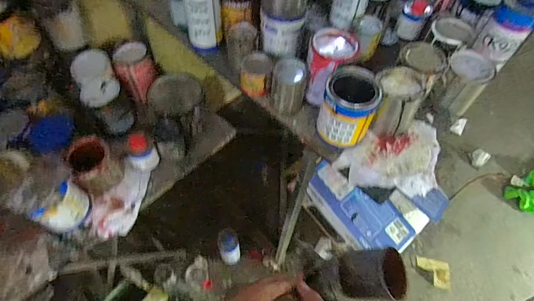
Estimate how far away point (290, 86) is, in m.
0.661
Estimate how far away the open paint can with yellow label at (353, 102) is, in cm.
64.8
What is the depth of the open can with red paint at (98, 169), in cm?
78.4
